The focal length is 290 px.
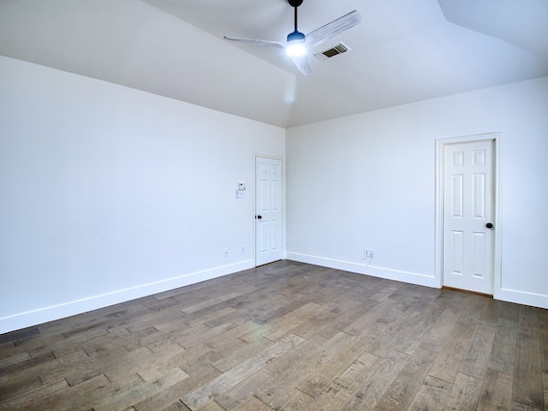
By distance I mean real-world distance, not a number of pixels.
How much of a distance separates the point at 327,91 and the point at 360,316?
3271 millimetres

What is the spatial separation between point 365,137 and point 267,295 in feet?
9.97

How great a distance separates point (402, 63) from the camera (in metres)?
3.57

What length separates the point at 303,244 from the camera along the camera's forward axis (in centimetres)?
582

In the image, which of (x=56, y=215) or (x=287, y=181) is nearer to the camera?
(x=56, y=215)

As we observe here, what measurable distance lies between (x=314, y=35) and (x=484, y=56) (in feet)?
7.07

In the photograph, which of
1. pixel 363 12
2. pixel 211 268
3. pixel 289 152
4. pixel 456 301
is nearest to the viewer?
pixel 363 12

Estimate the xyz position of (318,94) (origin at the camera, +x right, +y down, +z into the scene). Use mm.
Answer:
(712, -1780, 4640)

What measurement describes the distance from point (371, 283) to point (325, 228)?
1.37 meters

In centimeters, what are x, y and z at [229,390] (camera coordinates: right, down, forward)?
(-32, 131, 204)

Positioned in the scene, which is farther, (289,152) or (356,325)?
(289,152)

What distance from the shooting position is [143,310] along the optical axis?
135 inches

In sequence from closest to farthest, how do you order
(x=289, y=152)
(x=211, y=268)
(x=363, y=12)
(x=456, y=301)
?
(x=363, y=12) < (x=456, y=301) < (x=211, y=268) < (x=289, y=152)

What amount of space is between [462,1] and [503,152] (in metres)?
2.01

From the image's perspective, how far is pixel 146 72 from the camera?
3.54 meters

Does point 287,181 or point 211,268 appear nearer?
point 211,268

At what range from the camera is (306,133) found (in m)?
5.67

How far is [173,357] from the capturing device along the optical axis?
245 cm

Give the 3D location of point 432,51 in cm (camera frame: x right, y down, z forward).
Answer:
(182, -176, 331)

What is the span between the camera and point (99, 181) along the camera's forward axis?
3.47 meters

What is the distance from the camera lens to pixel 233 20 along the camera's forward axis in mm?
2989

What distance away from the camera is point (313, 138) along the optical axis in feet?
18.3

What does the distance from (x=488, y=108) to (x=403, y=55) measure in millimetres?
1376
